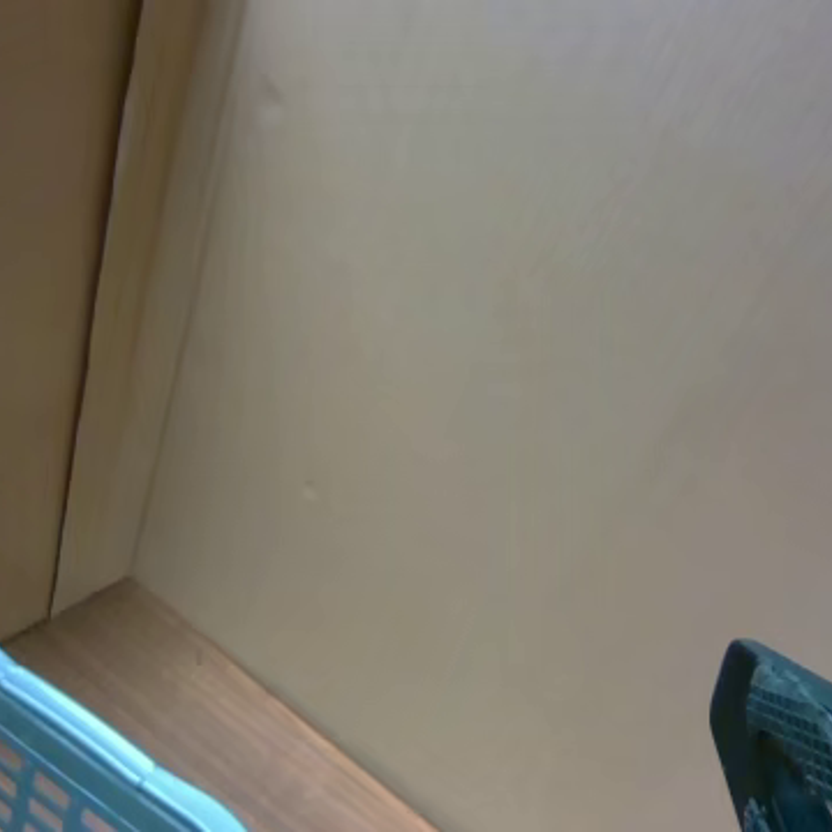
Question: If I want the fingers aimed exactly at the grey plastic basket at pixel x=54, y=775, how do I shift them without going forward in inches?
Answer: left 6.1, down 11.1

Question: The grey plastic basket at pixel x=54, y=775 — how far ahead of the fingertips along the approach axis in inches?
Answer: 8.2

